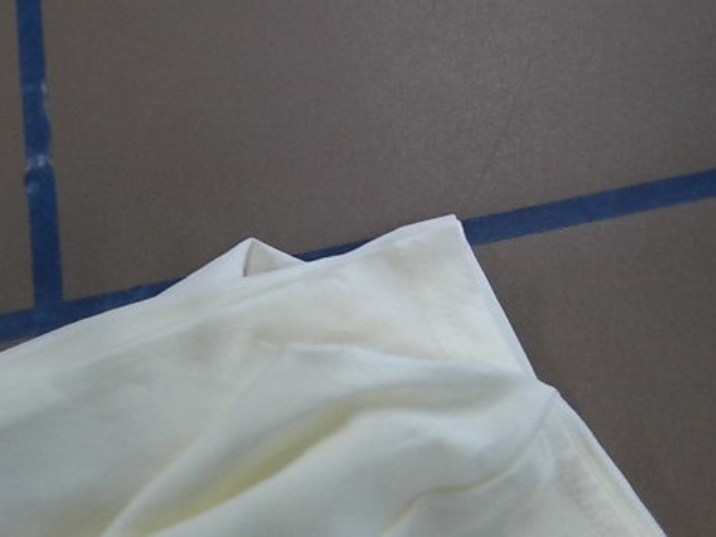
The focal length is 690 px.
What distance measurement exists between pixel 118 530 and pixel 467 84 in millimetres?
186

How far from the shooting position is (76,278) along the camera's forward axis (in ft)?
0.76

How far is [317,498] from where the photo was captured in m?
0.18

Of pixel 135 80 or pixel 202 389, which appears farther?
pixel 135 80

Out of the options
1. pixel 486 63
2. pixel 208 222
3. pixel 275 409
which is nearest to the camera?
pixel 275 409

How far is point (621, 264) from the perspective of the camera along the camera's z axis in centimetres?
22.6

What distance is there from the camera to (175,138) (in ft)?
0.82

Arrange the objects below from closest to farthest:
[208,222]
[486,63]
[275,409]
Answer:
[275,409] < [208,222] < [486,63]

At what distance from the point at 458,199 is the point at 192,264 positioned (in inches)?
3.62

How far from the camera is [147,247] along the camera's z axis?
0.765 feet

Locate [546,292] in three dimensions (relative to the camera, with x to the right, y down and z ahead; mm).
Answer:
(61, 8, 223)

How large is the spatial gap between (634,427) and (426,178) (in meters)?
0.10

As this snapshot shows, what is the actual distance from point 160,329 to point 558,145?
0.15m

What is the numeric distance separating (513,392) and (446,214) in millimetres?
66

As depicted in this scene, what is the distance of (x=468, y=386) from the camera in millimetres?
194

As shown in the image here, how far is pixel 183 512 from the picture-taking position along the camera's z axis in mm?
186

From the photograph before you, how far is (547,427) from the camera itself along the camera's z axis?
0.20 metres

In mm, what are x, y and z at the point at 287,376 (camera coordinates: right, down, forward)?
(-20, 31, 197)

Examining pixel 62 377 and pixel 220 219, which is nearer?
pixel 62 377

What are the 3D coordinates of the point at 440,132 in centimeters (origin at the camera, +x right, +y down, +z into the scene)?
(2.9, -4.8, 24.6)

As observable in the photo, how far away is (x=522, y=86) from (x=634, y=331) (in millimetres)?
96

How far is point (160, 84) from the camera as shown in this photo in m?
0.26
